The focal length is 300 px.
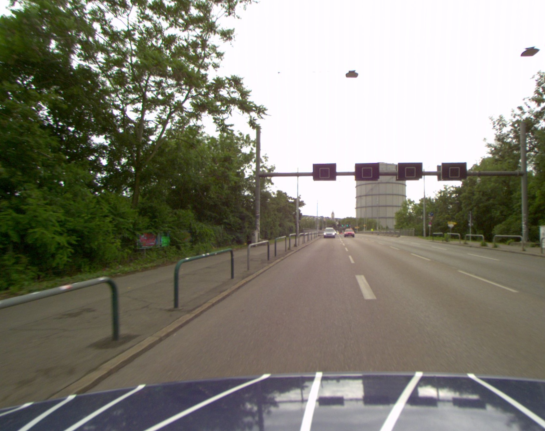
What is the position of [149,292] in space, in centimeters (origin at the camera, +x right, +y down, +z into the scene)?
(-295, 191, 789)

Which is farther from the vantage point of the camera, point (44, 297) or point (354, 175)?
point (354, 175)

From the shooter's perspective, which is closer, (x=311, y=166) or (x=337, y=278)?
(x=337, y=278)

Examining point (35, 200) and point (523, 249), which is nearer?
point (35, 200)

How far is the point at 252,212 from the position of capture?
2790 cm

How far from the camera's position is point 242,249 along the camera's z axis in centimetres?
1980

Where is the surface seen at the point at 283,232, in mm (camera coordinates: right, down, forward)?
(1844, 2211, 38806)

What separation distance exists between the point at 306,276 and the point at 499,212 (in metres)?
36.3

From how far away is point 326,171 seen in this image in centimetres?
2315

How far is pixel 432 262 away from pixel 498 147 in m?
18.0

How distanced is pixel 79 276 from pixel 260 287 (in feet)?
19.6

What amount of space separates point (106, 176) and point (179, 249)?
4.33m

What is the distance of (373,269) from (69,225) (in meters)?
9.54

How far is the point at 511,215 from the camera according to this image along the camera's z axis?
32574mm

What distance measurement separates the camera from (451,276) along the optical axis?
857 centimetres

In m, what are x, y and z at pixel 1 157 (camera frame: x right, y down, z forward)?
(-7.94, -1.72, 10.45)

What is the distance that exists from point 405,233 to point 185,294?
2104 inches

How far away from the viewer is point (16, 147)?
28.8 feet

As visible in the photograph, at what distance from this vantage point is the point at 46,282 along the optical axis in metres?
9.11

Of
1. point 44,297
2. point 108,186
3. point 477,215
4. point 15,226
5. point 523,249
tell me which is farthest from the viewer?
point 477,215

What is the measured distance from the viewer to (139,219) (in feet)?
47.3

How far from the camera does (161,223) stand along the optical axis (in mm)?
14310

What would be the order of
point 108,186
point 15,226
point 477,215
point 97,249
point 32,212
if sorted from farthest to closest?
point 477,215
point 108,186
point 97,249
point 32,212
point 15,226
